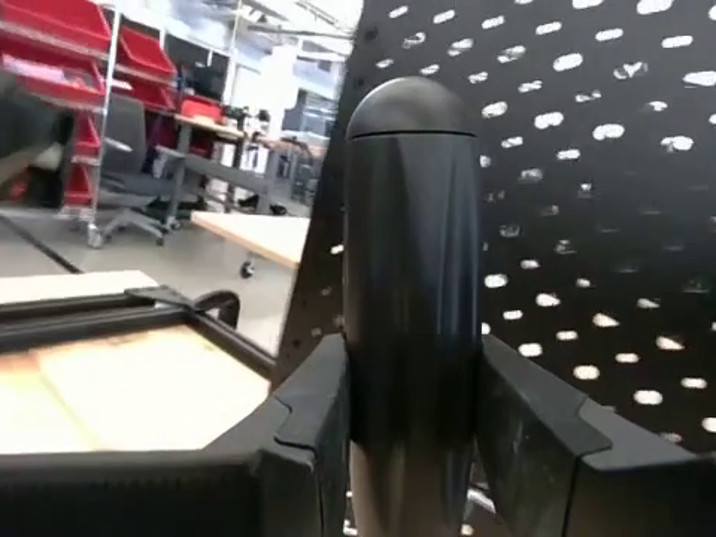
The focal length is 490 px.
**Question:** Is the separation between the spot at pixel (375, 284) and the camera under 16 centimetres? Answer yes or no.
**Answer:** Yes

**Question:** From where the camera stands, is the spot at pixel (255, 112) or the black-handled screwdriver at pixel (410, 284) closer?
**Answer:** The black-handled screwdriver at pixel (410, 284)

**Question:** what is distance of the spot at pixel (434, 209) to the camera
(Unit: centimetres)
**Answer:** 8.8 centimetres

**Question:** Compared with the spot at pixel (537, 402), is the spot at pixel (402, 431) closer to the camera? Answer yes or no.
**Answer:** No

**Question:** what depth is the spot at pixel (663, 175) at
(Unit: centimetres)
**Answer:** 19.7 centimetres

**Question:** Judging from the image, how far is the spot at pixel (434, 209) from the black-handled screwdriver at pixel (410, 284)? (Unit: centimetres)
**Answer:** 1.4 centimetres

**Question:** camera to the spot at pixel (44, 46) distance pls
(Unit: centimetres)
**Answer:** 284.0 centimetres

